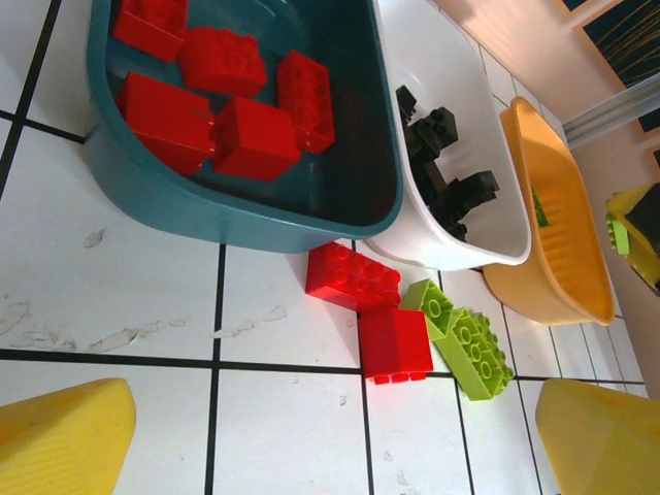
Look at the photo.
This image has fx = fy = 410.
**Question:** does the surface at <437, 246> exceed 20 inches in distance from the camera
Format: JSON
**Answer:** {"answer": false}

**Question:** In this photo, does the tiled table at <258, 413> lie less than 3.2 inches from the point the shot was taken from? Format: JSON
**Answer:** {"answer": false}

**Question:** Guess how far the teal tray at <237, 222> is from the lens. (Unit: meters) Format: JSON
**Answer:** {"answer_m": 0.174}

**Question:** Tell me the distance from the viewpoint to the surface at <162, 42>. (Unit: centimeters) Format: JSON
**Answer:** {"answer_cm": 21.9}

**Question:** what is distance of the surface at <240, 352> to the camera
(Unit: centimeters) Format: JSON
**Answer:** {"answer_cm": 20.9}

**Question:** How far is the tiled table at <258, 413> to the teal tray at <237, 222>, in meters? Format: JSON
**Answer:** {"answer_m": 0.099}

